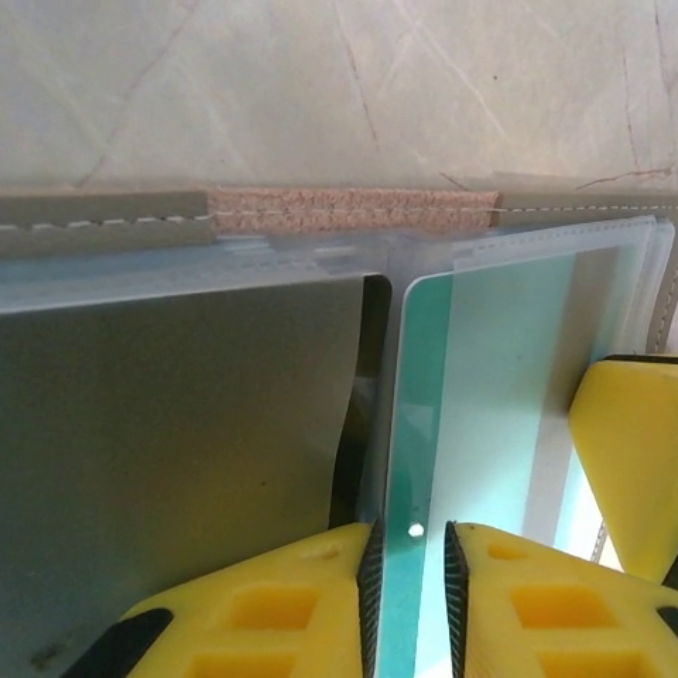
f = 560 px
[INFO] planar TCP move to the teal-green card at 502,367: 1 in to the right and 1 in up.
